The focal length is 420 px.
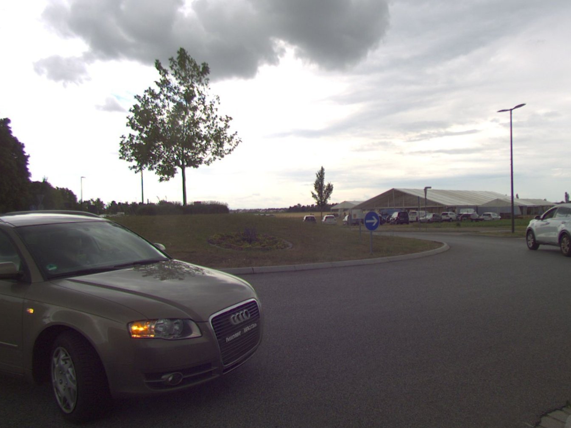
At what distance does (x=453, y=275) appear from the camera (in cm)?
911

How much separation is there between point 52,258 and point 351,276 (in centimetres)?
600

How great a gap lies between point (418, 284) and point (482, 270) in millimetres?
2895

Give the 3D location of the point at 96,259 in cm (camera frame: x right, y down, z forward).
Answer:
(-203, 48, 457)

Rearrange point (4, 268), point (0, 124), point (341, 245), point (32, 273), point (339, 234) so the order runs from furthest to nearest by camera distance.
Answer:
point (0, 124) → point (339, 234) → point (341, 245) → point (32, 273) → point (4, 268)

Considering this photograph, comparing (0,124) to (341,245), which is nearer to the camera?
(341,245)

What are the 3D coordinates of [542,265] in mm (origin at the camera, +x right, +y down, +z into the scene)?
(6440, 1264, 10483)

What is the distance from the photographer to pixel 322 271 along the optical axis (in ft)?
31.8

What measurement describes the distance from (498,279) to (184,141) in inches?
574

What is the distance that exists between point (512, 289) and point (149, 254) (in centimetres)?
630

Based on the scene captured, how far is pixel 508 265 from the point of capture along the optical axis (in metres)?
10.7

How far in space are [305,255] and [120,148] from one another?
11.7m

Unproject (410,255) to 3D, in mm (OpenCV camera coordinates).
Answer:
(3593, 1170, 12097)

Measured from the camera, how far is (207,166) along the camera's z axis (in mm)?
21942

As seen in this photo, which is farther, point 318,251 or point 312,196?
point 312,196

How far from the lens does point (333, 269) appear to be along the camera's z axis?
9.99 metres

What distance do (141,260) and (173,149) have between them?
15.7m

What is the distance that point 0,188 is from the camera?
4645cm

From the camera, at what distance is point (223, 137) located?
22.3 m

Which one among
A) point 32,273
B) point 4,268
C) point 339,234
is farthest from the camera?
point 339,234

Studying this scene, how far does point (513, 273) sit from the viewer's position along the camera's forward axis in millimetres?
9398

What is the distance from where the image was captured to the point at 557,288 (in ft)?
24.6

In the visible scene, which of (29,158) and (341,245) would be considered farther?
(29,158)
